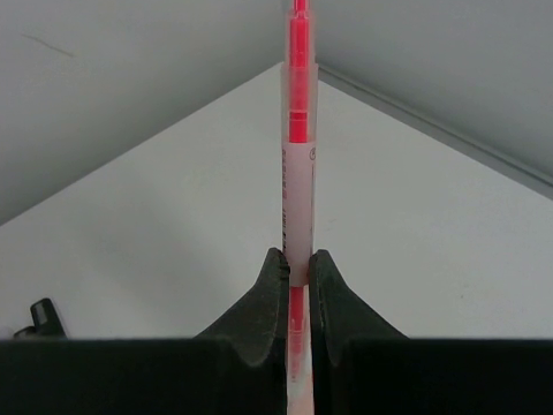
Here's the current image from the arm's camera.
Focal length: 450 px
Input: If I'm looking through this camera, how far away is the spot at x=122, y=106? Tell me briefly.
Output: Its depth is about 80 centimetres.
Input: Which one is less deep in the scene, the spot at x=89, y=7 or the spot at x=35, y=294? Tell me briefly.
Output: I'd say the spot at x=35, y=294.
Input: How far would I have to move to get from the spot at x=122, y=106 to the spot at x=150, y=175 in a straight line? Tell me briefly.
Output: Roughly 19 centimetres.
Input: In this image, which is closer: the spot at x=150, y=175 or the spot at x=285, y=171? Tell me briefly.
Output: Closer: the spot at x=285, y=171
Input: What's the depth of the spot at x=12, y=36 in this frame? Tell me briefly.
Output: 64 centimetres, roughly.
